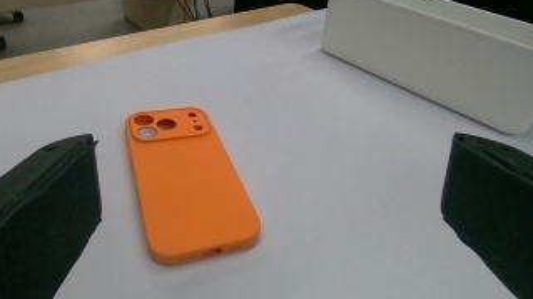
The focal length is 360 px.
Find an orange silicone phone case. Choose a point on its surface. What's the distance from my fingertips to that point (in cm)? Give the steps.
Where the fingertips would meet: at (263, 149), depth ≈ 11.4 cm
Orange silicone phone case: at (199, 212), depth ≈ 24.4 cm
Forward = object depth - fingertip depth = 24.4 - 11.4 = 13.0 cm
Right of the fingertips ≈ -3.2 cm
Down from the fingertips ≈ 5.1 cm
Straight-line distance = √(forward² + right² + down²) = √(13.0² + (-3.2)² + 5.1²) = 14.3 cm
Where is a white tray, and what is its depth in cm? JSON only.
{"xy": [487, 62], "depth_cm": 37.3}
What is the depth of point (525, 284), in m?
0.07
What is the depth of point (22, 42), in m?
1.72
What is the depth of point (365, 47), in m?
0.47
